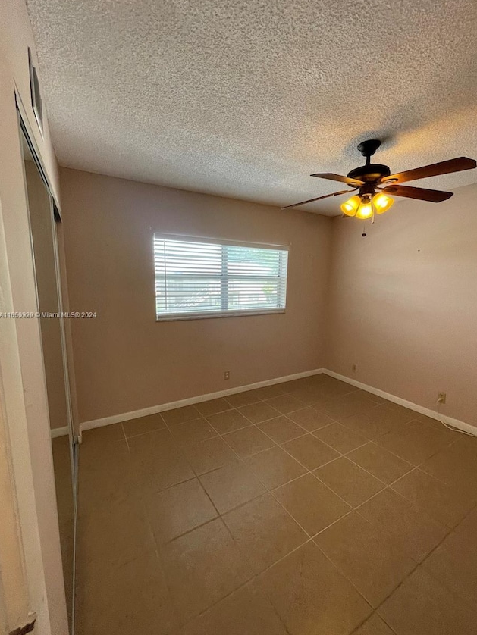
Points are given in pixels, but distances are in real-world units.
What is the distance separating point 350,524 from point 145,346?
2307mm

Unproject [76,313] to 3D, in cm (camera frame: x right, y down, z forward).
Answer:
(-153, -4, 245)

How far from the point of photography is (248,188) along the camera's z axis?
2742mm

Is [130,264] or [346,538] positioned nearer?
[346,538]

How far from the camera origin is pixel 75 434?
7.47 feet

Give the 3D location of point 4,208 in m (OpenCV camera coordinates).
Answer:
(-0.50, -0.24, 0.56)

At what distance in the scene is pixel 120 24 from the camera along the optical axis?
38.6 inches

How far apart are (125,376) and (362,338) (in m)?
3.11

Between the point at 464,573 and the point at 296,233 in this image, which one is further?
the point at 296,233

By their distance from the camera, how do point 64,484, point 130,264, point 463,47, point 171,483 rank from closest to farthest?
point 463,47 < point 64,484 < point 171,483 < point 130,264

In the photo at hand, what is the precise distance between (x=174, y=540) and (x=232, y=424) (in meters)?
1.26

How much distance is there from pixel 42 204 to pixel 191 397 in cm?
246

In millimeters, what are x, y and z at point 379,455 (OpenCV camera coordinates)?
(1245, 1214, 2278)

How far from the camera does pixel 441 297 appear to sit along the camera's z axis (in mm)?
2814

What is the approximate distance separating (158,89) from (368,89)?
1.07 metres

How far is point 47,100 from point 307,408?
11.1 feet

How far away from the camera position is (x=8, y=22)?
2.34 feet

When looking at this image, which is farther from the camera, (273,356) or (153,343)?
(273,356)

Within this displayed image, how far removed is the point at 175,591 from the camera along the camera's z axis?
50.5 inches

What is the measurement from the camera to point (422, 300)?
2.98 meters

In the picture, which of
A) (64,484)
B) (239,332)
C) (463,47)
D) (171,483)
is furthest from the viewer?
(239,332)

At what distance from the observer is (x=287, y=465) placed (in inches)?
84.5

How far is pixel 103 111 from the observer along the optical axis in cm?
150
